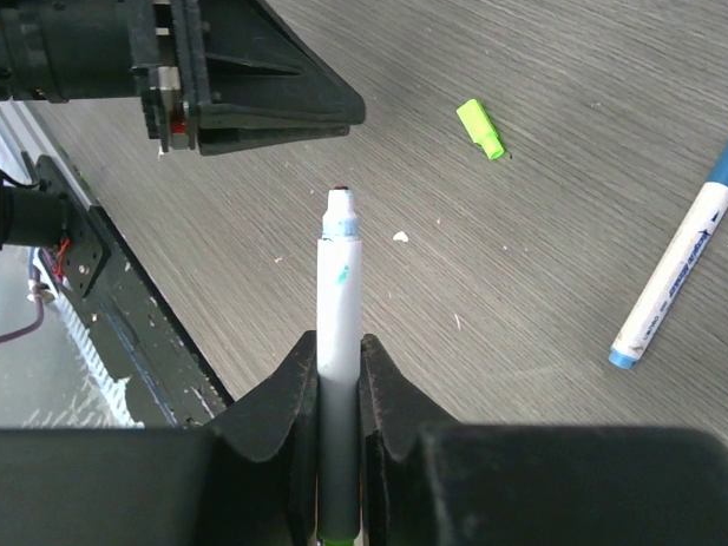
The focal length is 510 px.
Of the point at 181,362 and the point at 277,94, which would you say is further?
the point at 181,362

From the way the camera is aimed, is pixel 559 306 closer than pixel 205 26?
No

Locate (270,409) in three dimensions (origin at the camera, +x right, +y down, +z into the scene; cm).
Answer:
(-1.6, 2.4, 8.8)

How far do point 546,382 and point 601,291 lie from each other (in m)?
0.055

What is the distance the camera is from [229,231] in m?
0.418

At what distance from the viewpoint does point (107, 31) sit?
0.661 ft

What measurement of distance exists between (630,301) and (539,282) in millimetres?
45

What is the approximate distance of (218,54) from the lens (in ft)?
0.694

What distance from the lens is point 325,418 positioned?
107mm

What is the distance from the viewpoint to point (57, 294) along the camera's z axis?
1.887 ft

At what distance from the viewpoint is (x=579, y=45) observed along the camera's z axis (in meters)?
0.272

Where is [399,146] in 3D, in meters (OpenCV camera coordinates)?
(0.023, -0.081, 0.331)

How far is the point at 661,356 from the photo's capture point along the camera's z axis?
0.244 metres

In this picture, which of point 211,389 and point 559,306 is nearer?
point 559,306

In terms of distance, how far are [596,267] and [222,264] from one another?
28.4 centimetres

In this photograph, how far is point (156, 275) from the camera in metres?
0.474

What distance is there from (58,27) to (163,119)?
0.050 meters

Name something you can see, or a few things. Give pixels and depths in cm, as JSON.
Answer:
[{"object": "white pen", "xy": [340, 287], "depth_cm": 10.4}]
